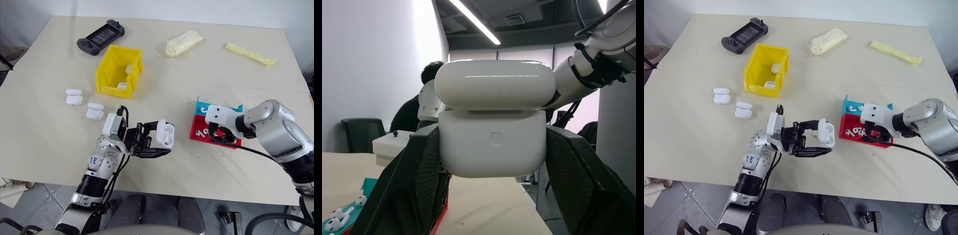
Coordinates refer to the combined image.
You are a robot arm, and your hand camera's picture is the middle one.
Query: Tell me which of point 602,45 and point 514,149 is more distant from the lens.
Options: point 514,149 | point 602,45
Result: point 602,45
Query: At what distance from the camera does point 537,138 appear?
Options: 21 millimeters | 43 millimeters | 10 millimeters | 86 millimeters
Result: 86 millimeters
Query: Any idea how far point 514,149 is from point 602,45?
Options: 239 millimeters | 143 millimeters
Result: 239 millimeters
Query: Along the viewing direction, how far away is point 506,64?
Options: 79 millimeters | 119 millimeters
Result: 79 millimeters
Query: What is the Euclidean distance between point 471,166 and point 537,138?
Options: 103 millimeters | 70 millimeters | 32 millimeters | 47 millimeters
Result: 32 millimeters
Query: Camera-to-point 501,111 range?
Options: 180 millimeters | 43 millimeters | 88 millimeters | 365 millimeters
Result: 88 millimeters
